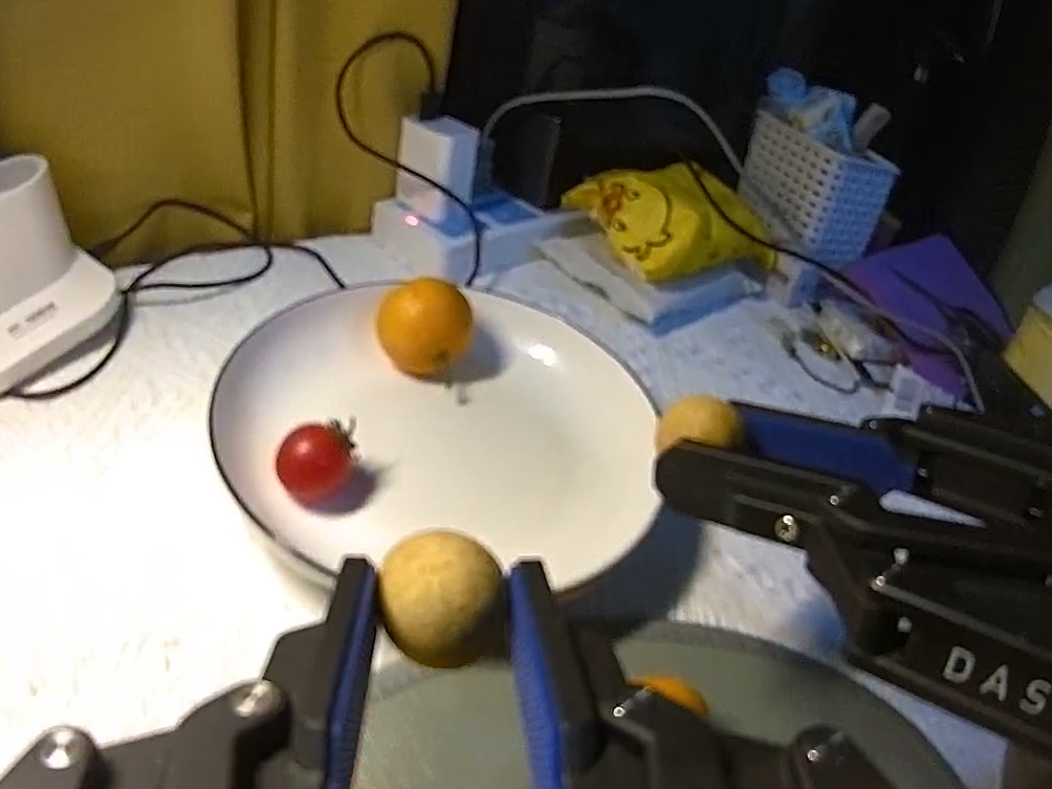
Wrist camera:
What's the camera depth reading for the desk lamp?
264 millimetres, roughly.
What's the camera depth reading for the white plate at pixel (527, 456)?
265 millimetres, roughly.
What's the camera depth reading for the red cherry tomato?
219 millimetres, roughly.
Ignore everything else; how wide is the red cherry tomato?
Looks like 27 millimetres.
